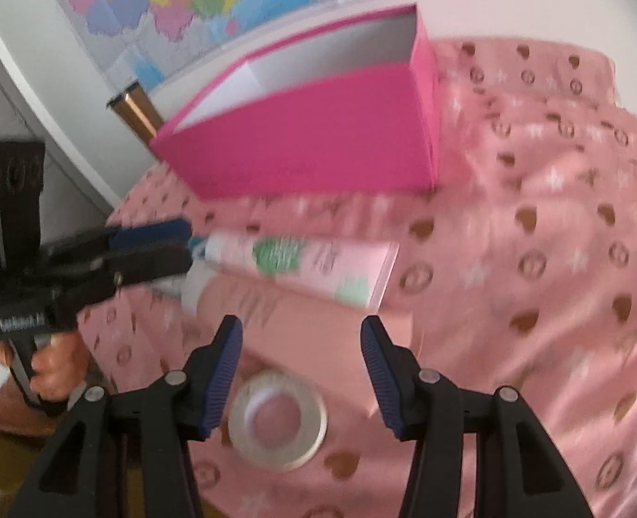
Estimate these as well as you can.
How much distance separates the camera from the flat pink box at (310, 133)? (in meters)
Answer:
The flat pink box at (310, 133) sits about 0.195 m away.
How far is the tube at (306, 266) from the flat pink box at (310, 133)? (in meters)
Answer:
Roughly 0.097 m.
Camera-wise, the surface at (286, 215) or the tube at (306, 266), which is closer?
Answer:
The tube at (306, 266), it seems.
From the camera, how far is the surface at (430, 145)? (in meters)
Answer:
Its depth is about 0.175 m.
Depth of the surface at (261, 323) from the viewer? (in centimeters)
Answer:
About 16.3 cm.
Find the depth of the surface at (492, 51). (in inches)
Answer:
Looks like 9.4 in.
